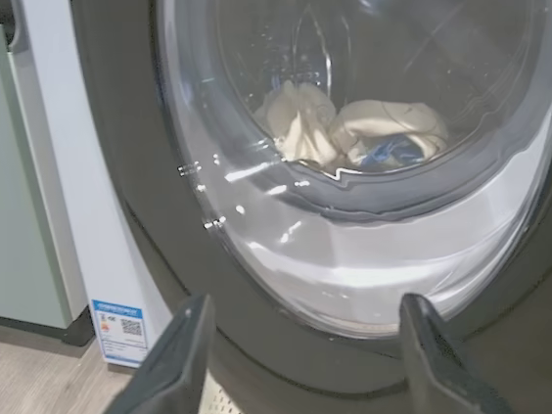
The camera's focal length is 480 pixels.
[request] If I'm looking through this camera, how far away is point (35, 184), in mm? Answer in a sentence.
[reply] That's 537mm.
[request] Is point (36, 36) nearer than 190mm to the camera or not?
[reply] no
[request] How far away does point (72, 409) sit from the point where this was shot, in mm? Tell me briefly.
[reply] 658mm from the camera.
[request] Find the depth of point (8, 47). [mm] Answer in a sentence.
[reply] It's roughly 463mm from the lens.
[request] Of the two, point (70, 168) and point (5, 285), which is closest to the camera? Tell me briefly.
[reply] Point (70, 168).
